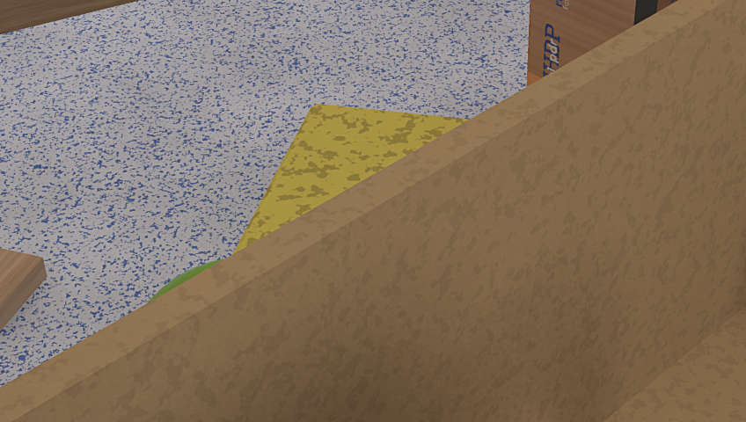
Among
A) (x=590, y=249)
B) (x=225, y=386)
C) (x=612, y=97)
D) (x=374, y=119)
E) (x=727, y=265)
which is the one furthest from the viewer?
(x=374, y=119)

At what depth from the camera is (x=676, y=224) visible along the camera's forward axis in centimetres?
35.5

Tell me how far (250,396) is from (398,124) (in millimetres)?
194

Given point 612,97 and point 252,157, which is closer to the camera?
point 612,97

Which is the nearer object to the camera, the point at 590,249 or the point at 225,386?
the point at 225,386

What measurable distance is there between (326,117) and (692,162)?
138mm

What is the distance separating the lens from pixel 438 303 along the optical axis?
290mm

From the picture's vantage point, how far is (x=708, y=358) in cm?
39.3

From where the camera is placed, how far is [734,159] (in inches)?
14.29

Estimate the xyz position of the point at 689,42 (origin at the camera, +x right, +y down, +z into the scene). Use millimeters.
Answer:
(75, -40, 319)

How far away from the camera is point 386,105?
1.698 ft

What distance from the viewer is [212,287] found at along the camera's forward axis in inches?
9.55

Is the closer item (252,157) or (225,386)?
(225,386)

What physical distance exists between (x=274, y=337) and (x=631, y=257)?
0.406 feet

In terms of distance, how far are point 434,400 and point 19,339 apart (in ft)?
0.538

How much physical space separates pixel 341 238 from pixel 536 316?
0.082 metres

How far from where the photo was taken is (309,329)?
0.262m

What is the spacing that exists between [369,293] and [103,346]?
61mm

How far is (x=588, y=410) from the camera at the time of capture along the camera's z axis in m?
0.364

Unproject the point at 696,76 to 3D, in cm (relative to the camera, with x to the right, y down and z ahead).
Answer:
(7.9, -3.3, 32.9)

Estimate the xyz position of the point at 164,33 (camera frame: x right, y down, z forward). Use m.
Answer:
(-0.088, -0.075, 0.569)

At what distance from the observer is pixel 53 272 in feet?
1.446

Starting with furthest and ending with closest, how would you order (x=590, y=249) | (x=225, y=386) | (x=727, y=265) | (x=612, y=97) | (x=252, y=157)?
(x=252, y=157)
(x=727, y=265)
(x=590, y=249)
(x=612, y=97)
(x=225, y=386)
